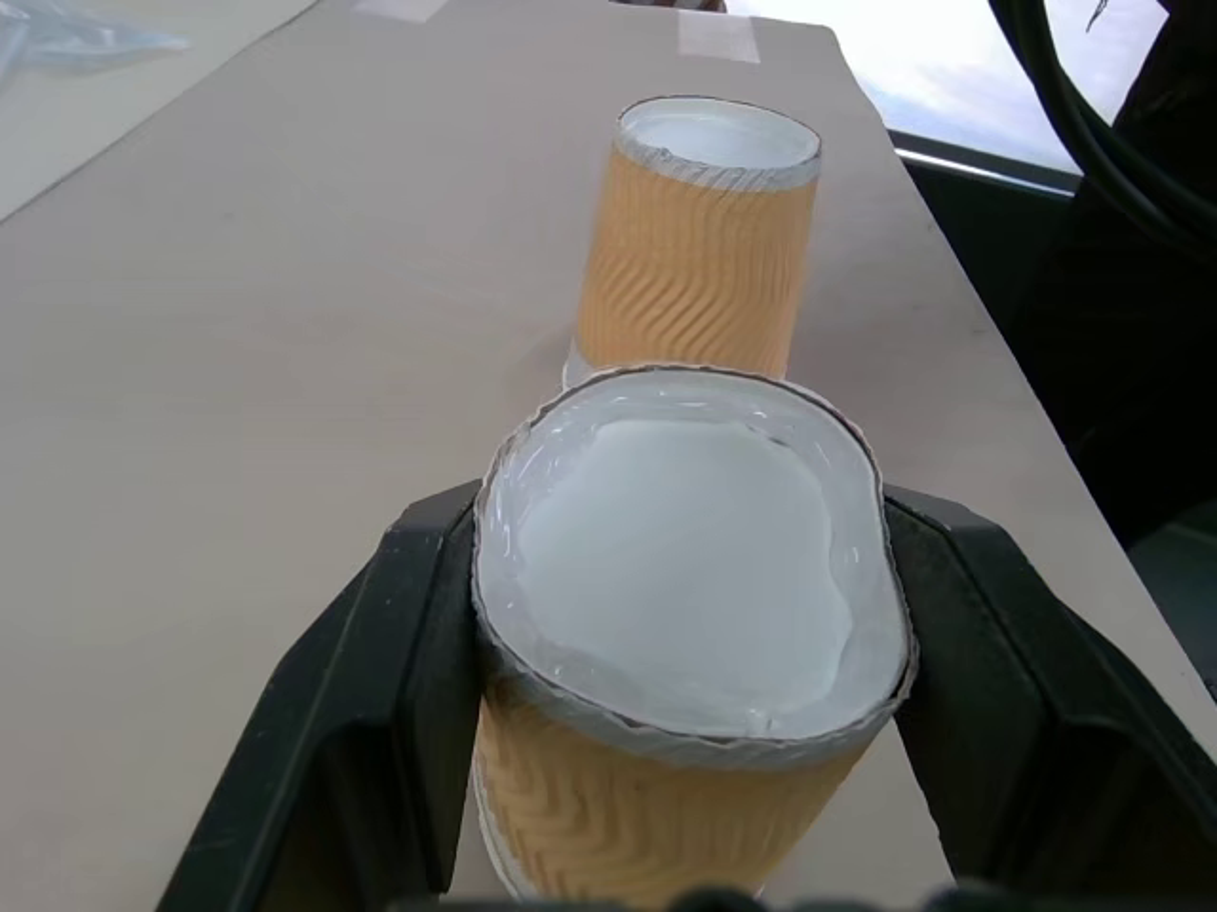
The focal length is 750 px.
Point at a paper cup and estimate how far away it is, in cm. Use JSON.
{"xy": [708, 194], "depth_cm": 17.8}
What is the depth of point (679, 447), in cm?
9.9
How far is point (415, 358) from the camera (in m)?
0.242
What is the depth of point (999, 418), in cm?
24.6
